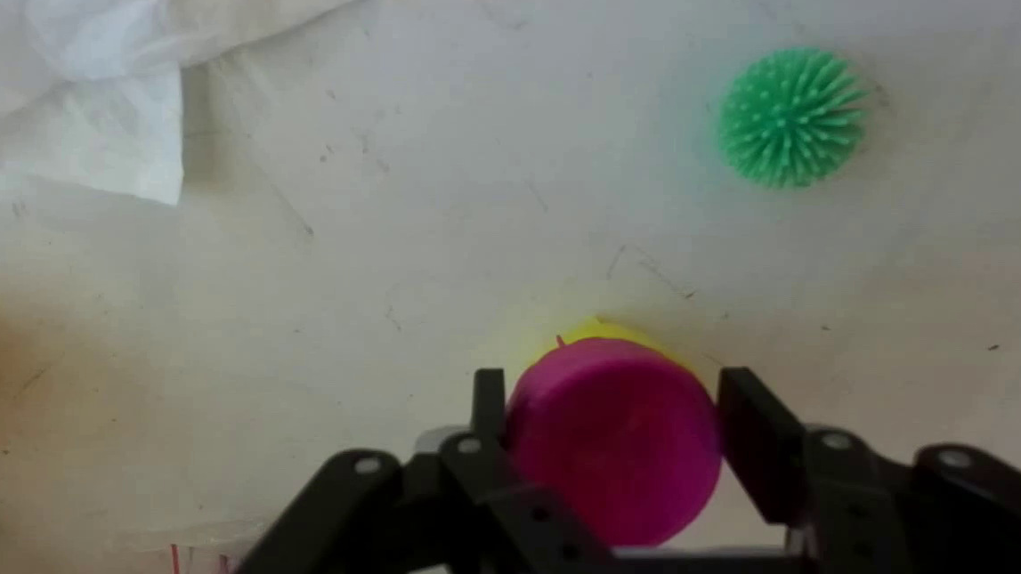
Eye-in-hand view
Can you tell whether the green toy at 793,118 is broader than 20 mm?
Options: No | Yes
Yes
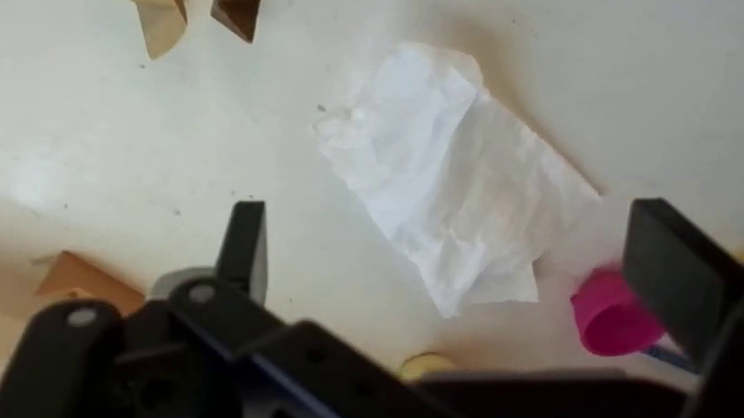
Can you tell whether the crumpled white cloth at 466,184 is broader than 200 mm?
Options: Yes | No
No
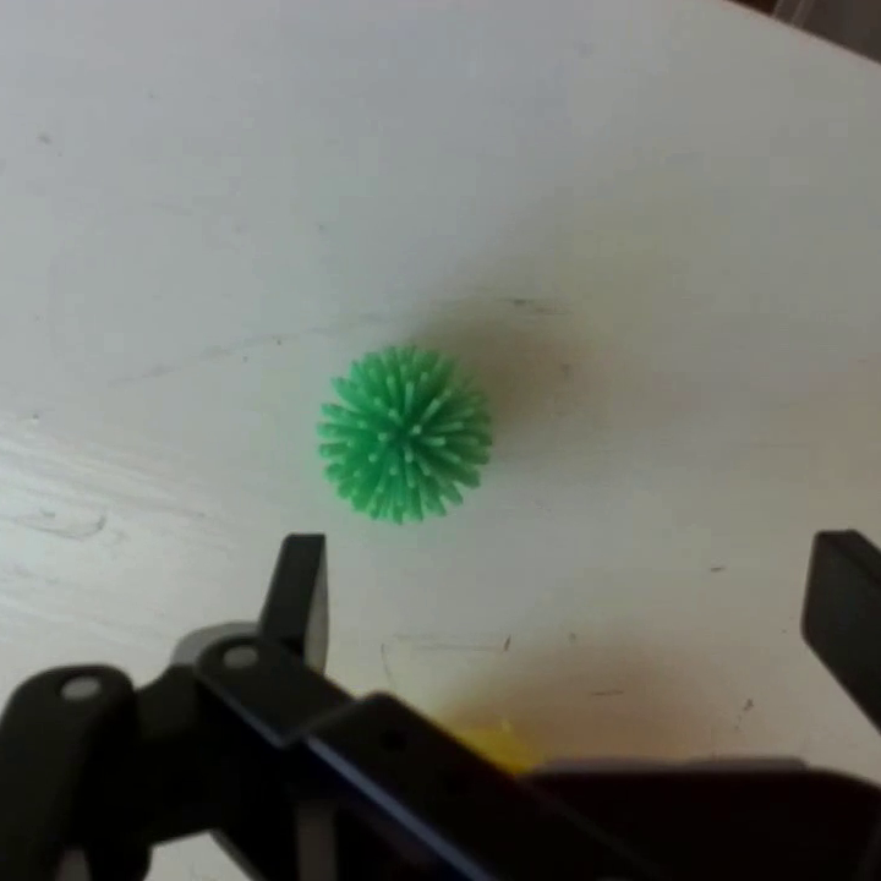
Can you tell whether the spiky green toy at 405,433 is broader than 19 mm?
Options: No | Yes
Yes
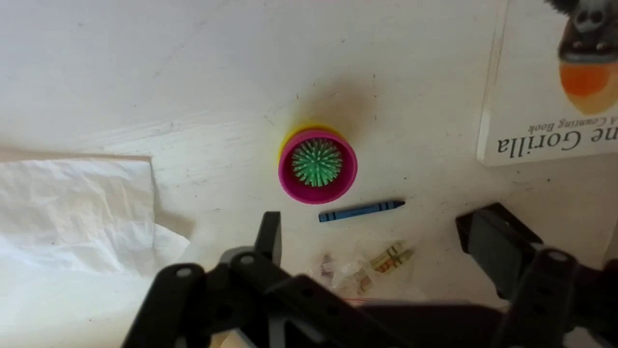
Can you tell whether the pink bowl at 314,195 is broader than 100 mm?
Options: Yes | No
No
